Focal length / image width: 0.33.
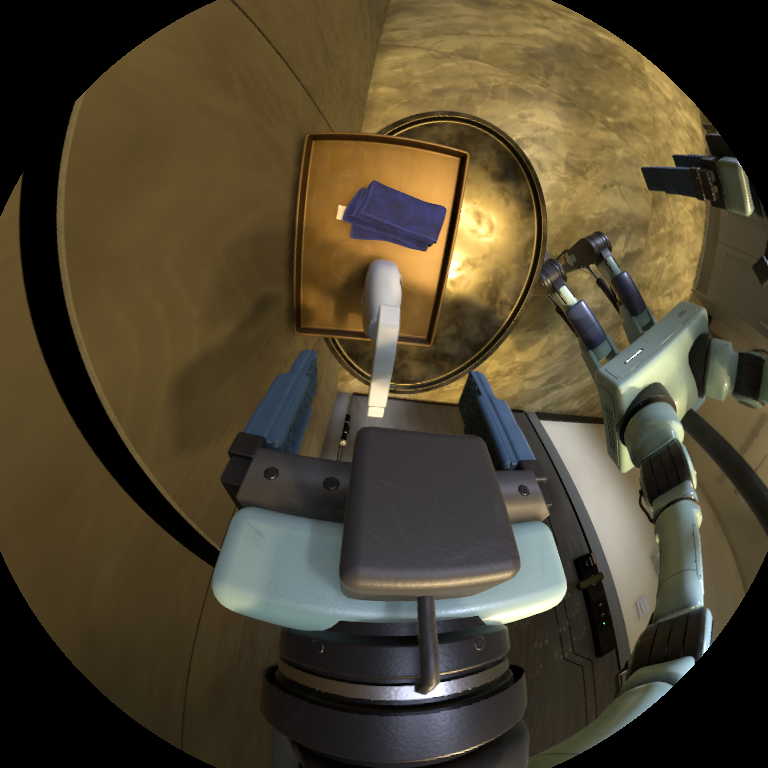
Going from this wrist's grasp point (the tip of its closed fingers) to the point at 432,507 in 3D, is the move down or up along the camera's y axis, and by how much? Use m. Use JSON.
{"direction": "down", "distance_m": 0.025}

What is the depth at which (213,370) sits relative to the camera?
0.691ft

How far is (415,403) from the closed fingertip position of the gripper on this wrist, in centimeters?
111.1

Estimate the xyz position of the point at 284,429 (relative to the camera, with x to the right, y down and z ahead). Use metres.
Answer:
(-0.039, 0.018, 0.093)

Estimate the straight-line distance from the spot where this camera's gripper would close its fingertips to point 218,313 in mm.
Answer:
185

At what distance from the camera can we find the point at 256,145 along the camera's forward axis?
159mm

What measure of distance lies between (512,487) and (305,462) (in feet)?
0.216

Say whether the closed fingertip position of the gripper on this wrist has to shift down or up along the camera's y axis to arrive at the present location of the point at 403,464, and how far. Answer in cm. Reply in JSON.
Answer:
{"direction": "down", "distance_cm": 1.9}

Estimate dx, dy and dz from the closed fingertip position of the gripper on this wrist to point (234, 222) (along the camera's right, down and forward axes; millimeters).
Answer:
(-155, -159, 28)

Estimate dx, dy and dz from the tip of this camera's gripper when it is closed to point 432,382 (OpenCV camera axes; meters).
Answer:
(0.097, 0.000, 0.370)

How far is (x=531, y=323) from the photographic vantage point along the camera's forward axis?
1018mm

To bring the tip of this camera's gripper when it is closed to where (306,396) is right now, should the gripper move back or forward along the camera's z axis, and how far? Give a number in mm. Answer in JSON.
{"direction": "back", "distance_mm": 24}

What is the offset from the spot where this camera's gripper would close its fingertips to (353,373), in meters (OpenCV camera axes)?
(-0.067, -0.018, 0.353)

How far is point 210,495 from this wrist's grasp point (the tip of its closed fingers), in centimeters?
23.0

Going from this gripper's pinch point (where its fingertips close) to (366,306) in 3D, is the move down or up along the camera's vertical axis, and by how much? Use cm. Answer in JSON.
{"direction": "up", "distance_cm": 9.4}

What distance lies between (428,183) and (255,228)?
0.889ft

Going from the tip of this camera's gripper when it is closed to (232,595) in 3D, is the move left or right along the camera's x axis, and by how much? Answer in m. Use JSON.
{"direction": "left", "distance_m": 0.038}

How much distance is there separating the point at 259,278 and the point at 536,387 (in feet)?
4.540

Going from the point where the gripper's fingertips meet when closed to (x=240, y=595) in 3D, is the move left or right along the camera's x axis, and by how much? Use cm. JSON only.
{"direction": "left", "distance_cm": 3.6}

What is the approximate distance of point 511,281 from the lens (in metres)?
0.401
